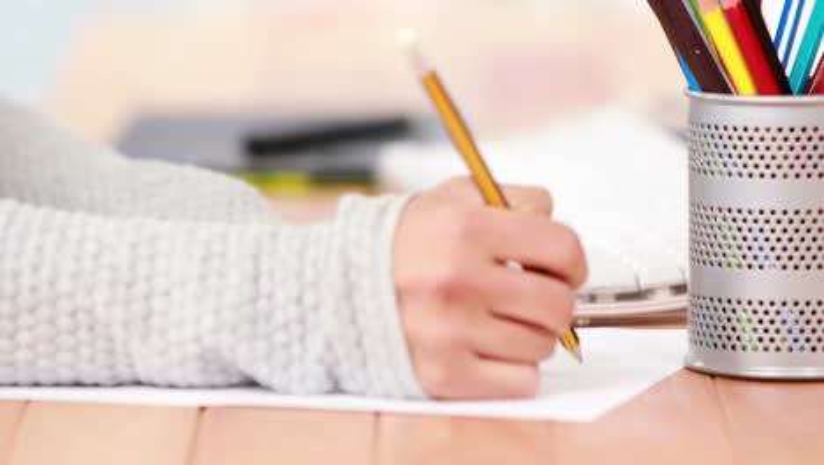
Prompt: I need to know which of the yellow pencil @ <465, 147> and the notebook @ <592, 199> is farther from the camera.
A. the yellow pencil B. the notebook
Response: B.

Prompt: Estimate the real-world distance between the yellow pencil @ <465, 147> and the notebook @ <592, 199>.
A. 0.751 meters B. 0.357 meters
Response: B.

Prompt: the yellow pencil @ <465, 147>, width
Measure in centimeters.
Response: 0.6 centimeters

